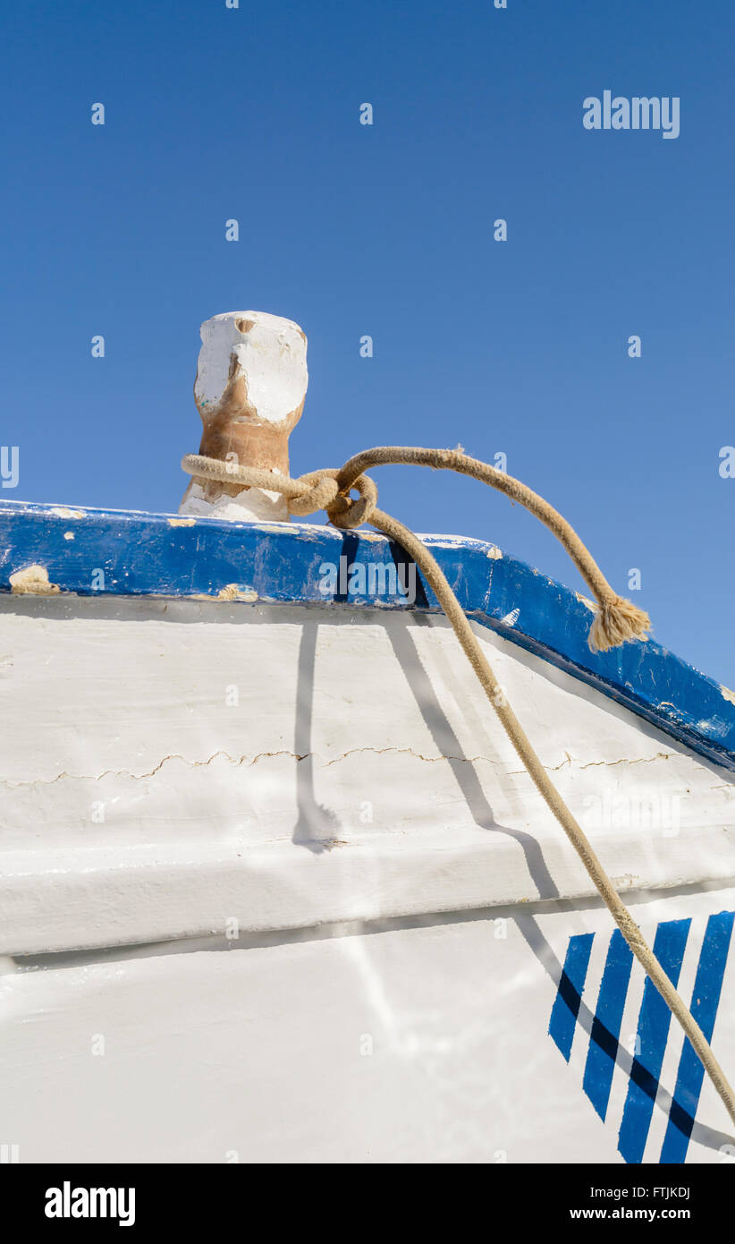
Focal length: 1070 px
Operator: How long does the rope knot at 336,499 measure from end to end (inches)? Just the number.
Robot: 2.6
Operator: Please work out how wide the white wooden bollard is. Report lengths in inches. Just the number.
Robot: 3.4
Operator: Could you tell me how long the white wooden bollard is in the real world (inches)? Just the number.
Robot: 6.9
